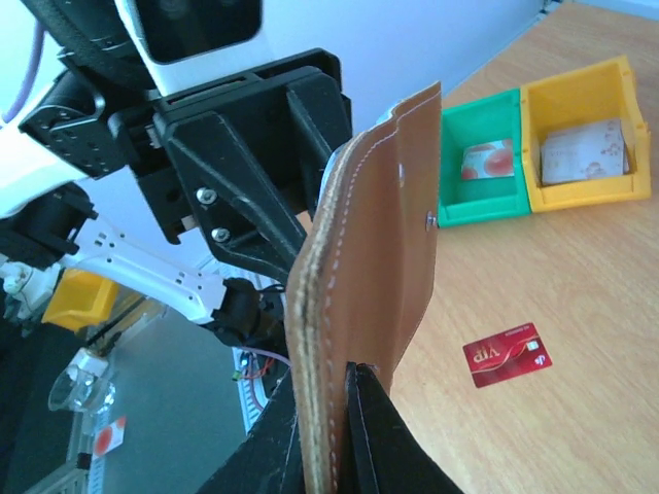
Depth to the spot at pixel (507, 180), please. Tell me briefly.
Seen from the camera, the spot at pixel (507, 180) lies at a depth of 57.5cm.
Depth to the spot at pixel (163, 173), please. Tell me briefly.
Seen from the camera, the spot at pixel (163, 173) lies at a depth of 16.5cm.
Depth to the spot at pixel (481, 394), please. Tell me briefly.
Seen from the camera, the spot at pixel (481, 394) lies at a depth of 45.3cm.
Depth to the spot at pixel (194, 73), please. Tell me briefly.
Seen from the camera, the spot at pixel (194, 73) lies at a depth of 15.6cm.
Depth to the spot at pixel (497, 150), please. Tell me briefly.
Seen from the camera, the spot at pixel (497, 150) lies at a depth of 61.1cm.
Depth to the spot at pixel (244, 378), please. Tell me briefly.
Seen from the camera, the spot at pixel (244, 378) lies at a depth of 65.6cm.
